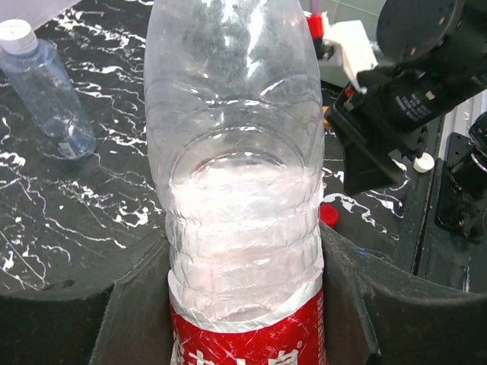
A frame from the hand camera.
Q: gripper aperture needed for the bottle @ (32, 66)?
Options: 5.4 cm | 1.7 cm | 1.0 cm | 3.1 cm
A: 5.4 cm
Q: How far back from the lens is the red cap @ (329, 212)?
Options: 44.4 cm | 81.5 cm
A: 44.4 cm
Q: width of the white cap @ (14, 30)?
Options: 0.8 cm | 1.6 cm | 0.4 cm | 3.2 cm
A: 3.2 cm
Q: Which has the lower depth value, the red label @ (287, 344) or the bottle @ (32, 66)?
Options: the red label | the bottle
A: the red label
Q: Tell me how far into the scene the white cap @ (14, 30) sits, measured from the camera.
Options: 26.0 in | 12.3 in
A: 12.3 in
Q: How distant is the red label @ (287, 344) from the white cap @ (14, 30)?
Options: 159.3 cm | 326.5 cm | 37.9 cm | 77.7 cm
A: 37.9 cm
